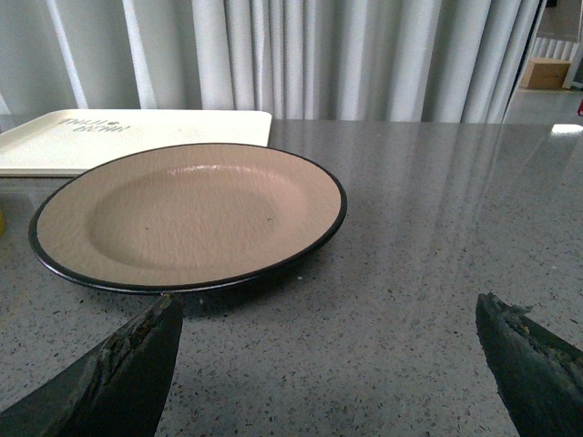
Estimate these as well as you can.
(1) Depth of the plate at <55, 250> from the viewer?
[A] 217 millimeters
[B] 107 millimeters
Solution: [A]
(2) Which sits further from the lens, point <186, 369> or point <246, 16>?
[A] point <186, 369>
[B] point <246, 16>
Solution: [B]
(3) Give me the depth of point <215, 240>.
[A] 946 millimeters
[B] 420 millimeters
[C] 280 millimeters
[D] 630 millimeters
Solution: [C]
(4) What's the z-distance of point <348, 311> from the camera?
[A] 241 millimeters
[B] 1433 millimeters
[C] 791 millimeters
[D] 437 millimeters
Solution: [A]
(5) How far does point <67, 48> lie from the point of view of this shot?
[A] 614 millimeters
[B] 1297 millimeters
Solution: [A]
(6) Can you tell how far point <373, 216> is from the camera?
[A] 213 millimeters
[B] 357 millimeters
[C] 76 millimeters
[D] 127 millimeters
Solution: [B]
